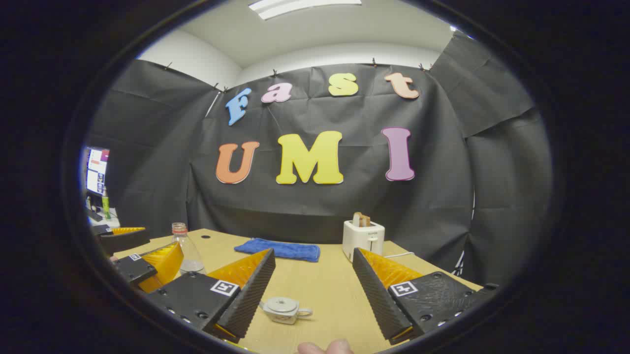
Depth check: is the spot at pixel (252, 104) in front of the spot at pixel (309, 135) from the camera's point of view? (yes/no)
No.
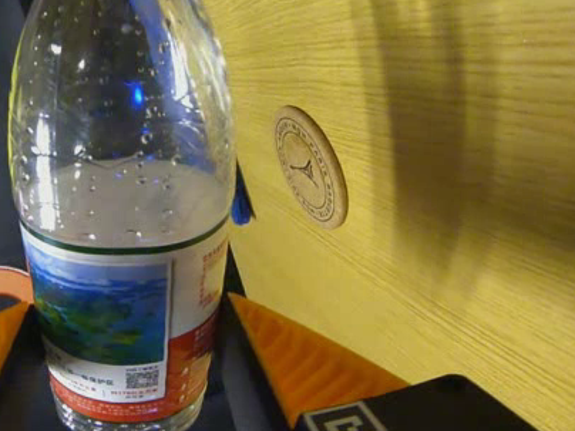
Depth check: is the spot at pixel (66, 407) in front of the spot at pixel (167, 34) from the camera's point of view? (yes/no)
No.
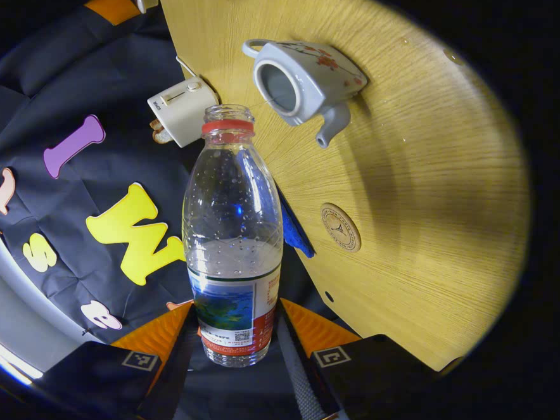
Depth check: is the spot at pixel (136, 250) in front of the spot at pixel (194, 136) from the camera's point of view? (yes/no)
No.
